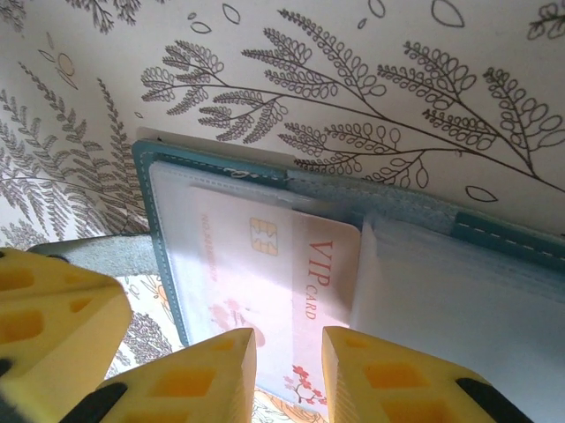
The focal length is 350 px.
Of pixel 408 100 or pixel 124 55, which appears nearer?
pixel 408 100

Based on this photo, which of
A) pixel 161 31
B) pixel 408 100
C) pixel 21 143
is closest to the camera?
pixel 408 100

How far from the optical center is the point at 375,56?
0.234ft

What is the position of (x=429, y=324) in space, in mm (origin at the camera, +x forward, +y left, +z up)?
(83, -35, -27)

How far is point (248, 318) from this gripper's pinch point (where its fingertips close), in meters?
0.033

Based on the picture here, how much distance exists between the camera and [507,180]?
0.071m

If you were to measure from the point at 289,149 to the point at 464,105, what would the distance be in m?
0.042

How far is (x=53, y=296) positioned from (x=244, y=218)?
58 mm

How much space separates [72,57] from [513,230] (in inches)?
5.45

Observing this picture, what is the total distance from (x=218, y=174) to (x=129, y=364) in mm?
188

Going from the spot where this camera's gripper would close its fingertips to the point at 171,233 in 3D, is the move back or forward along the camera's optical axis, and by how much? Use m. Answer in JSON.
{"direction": "forward", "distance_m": 0.031}

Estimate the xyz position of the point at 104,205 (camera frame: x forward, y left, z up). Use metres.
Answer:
(0.148, 0.078, 0.002)

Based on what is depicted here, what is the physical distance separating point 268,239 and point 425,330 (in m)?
0.047

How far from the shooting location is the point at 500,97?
6.5 cm

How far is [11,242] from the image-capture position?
22.4 cm

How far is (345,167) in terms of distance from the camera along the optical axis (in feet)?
0.284

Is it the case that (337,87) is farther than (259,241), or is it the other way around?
(259,241)

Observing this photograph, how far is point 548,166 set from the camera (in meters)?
0.066

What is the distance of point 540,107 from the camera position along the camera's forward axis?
6.2 cm

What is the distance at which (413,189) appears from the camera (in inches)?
3.19

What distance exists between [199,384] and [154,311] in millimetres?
116

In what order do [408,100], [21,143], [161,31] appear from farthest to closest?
1. [21,143]
2. [161,31]
3. [408,100]

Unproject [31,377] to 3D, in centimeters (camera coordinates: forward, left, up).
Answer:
(7.6, 5.7, -3.7)

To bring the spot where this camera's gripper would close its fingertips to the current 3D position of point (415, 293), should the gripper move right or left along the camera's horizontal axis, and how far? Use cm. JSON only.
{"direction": "right", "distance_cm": 3.0}

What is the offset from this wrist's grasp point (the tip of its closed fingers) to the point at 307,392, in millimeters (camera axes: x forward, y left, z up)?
(36, -7, -33)

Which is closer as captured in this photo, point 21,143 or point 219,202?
point 219,202

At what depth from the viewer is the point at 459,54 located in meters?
0.064
